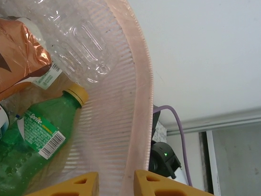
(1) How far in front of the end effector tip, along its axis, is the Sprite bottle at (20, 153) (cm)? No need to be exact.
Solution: 9cm.
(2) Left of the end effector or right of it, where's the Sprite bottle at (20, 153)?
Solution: Left.
